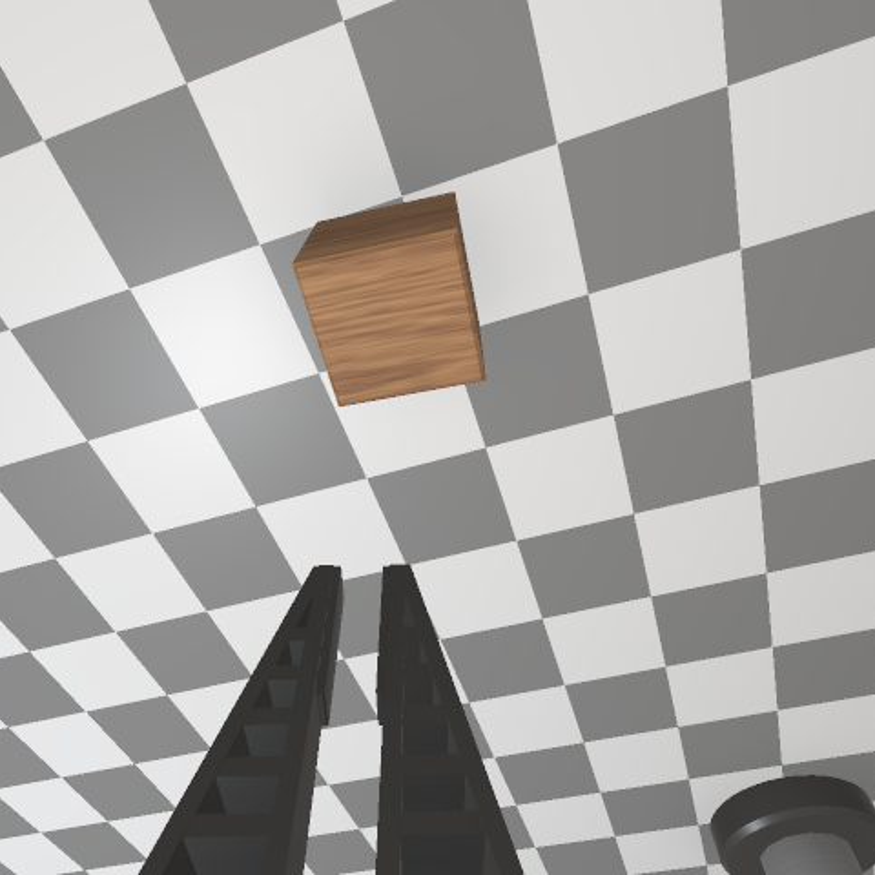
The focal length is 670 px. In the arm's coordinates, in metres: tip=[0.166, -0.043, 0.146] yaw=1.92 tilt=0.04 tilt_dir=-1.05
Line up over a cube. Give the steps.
Cube: pixel (392, 301)
Going straight down, the gripper lands at: (394, 357)
Offset right in the image ≈ 0.000 m
Offset up in the image ≈ 0.017 m
Image right, in the arm's axes = (cos(yaw), sin(yaw)) = (cos(1.92), sin(1.92)) = (-0.342, 0.940)
Image up, in the arm's axes = (-sin(yaw), cos(yaw)) = (-0.940, -0.342)
Move = offset right × image right + offset up × image up = 0.000 × (-0.342, 0.940) + 0.017 × (-0.940, -0.342) = (-0.016, -0.006) m
New position = tip + move = (0.166, -0.043) + (-0.016, -0.006) = (0.150, -0.049) m
Length of the move = √((-0.016)² + (-0.006)²) = 0.017 m
Lined up before the move (within 0.02 m)? 0.017 < 0.02, so yes
